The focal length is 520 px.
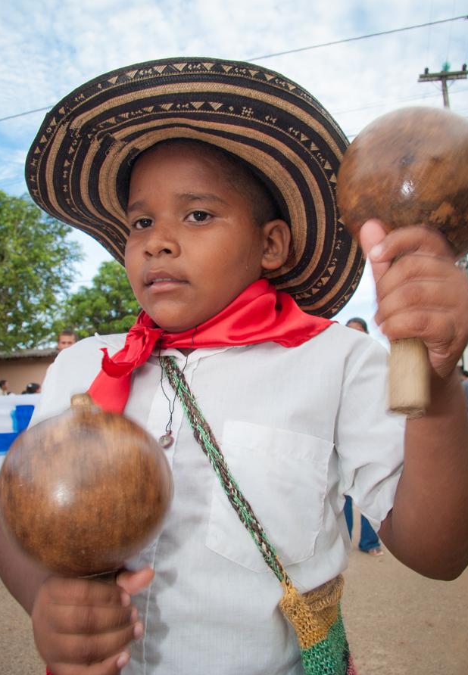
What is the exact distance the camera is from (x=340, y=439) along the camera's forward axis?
139 centimetres

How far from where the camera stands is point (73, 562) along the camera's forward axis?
2.85ft

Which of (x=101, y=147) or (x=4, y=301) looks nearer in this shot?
(x=101, y=147)

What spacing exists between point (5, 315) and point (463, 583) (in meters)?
19.8

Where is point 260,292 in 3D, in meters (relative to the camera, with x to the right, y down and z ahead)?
(0.08, -0.14, 1.56)

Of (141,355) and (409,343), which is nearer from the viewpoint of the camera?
(409,343)

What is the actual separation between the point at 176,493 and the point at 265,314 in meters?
0.56

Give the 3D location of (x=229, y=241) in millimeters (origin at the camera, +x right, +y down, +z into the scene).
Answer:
(-12, -275, 1475)

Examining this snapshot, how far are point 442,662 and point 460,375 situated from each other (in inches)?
112

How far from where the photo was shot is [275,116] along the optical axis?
1482 mm

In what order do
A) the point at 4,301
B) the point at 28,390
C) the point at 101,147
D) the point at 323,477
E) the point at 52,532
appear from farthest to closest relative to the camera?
the point at 4,301 → the point at 28,390 → the point at 101,147 → the point at 323,477 → the point at 52,532

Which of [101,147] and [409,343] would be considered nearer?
[409,343]

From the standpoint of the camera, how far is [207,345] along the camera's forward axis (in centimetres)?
147

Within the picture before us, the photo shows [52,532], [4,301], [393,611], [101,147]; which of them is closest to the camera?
[52,532]

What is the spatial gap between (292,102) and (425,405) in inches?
38.7

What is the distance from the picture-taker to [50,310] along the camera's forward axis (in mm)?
22019

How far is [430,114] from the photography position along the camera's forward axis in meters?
0.93

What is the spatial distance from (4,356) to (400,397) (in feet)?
83.4

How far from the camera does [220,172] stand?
1560mm

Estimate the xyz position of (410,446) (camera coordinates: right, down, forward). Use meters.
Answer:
(0.37, 0.23, 1.09)

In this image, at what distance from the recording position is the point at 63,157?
1.72 meters

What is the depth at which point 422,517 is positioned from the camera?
1.16 meters

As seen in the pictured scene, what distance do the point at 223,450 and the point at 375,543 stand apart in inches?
169
